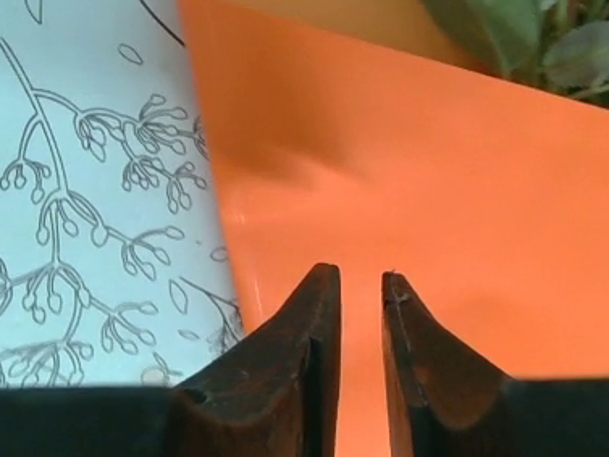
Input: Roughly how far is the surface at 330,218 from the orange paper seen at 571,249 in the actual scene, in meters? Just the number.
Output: 0.068
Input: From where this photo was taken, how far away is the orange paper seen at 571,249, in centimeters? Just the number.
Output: 17.3
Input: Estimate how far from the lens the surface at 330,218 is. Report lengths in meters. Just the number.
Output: 0.174
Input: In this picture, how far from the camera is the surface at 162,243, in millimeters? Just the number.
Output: 179
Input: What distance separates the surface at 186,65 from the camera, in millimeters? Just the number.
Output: 167
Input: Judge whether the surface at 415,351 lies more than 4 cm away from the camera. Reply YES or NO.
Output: YES.
